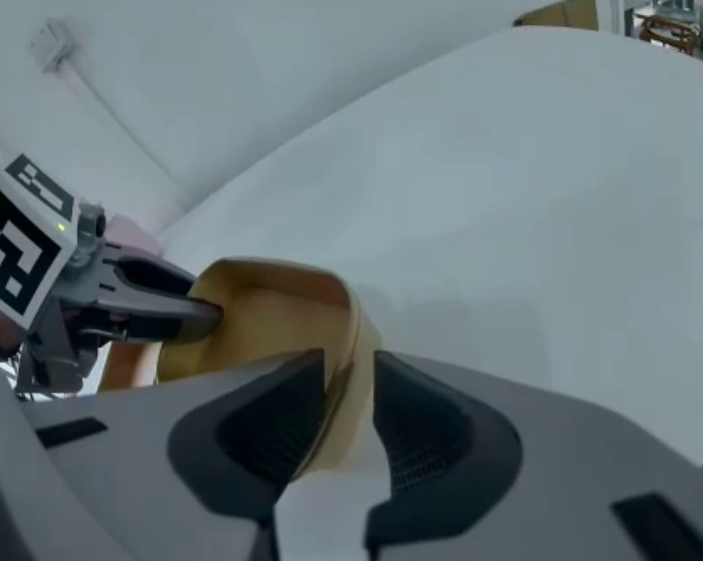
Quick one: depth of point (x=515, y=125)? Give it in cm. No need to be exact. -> Roughly 20 cm.
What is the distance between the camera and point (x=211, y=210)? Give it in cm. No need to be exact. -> Roughly 45 cm.
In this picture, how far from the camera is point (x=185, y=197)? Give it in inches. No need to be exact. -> Roughly 21 in.
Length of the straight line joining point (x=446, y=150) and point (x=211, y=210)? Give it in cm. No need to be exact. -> Roughly 44 cm.
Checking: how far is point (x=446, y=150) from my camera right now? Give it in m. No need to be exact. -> Roughly 0.23 m.
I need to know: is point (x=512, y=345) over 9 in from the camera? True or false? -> False.
